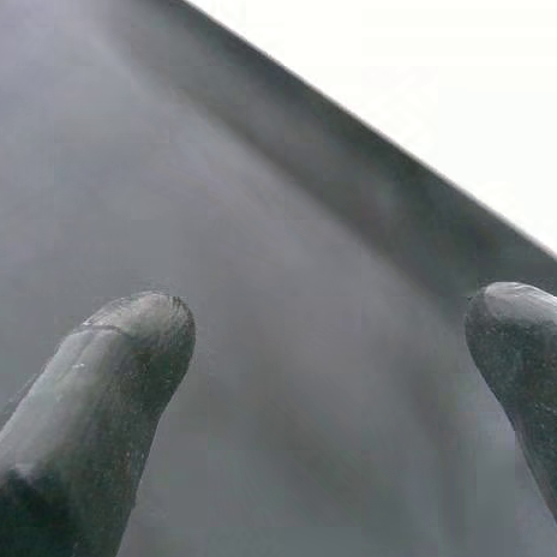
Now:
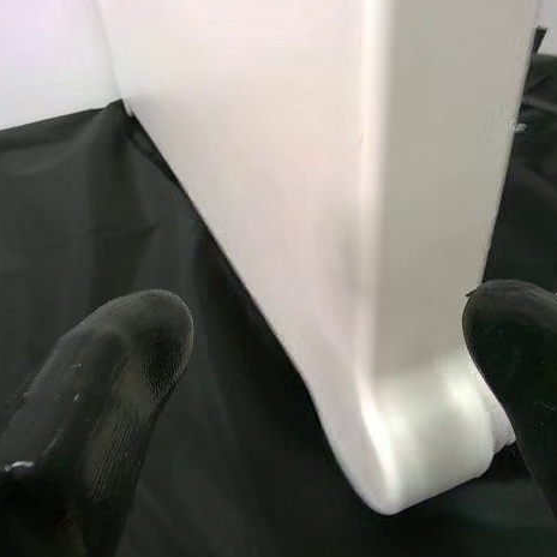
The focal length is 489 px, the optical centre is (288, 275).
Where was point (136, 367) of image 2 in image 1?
on the gripper
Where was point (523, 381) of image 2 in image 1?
on the gripper
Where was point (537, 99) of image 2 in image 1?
out of view
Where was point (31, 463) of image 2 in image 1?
on the gripper
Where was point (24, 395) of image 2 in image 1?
on the gripper
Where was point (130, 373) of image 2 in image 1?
on the gripper
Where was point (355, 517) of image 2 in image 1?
out of view
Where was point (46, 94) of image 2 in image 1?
out of view
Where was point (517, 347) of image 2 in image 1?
on the gripper
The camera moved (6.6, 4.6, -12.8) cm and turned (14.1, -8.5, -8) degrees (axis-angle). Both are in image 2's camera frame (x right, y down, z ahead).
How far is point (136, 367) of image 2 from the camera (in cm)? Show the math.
Match in image 1: it moves with the camera, so can't triangulate
Estimated depth ≈ 7.3 cm
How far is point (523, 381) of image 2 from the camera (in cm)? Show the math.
Match in image 1: it moves with the camera, so can't triangulate
Estimated depth ≈ 8.1 cm
